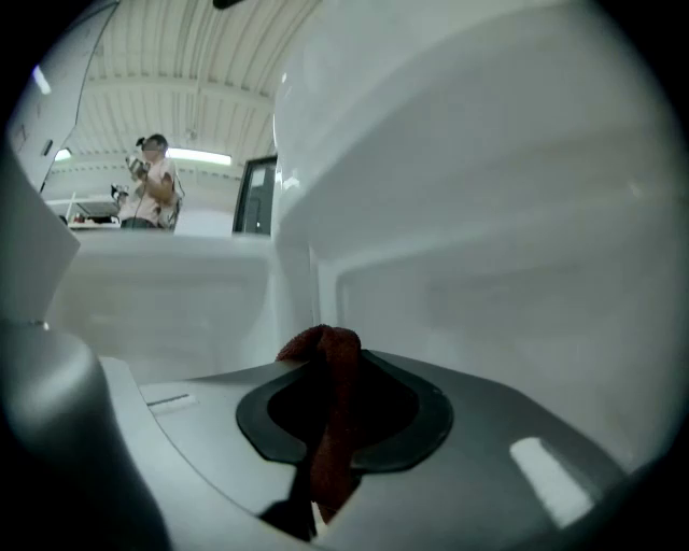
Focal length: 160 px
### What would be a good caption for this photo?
A gripper holds a reddish-brown cloth beside glossy white walls while a person stands in the background.

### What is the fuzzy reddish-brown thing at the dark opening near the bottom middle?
It looks like a piece of cloth.

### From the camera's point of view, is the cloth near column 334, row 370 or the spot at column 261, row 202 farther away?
the spot at column 261, row 202

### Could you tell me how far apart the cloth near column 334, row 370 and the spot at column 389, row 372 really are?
roughly 3.1cm

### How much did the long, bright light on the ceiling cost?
Can't tell from the photo.

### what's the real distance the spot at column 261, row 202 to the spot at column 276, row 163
roughly 23.6cm

